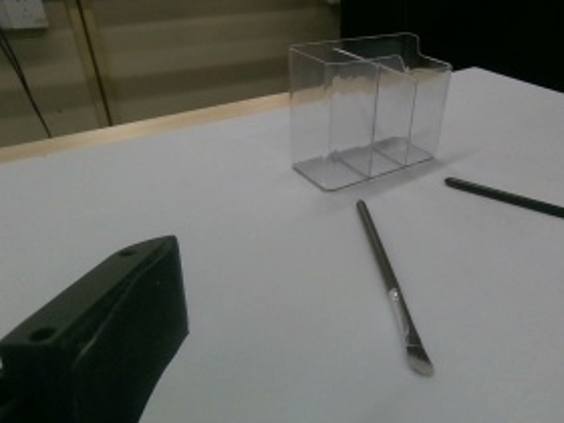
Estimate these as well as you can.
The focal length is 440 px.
Ignore everything else; how wide is the organizer? Report lengths in centimeters. Digits only. -> 13
Quick one: depth of the organizer? Report lengths in centimeters. Digits only. -> 32
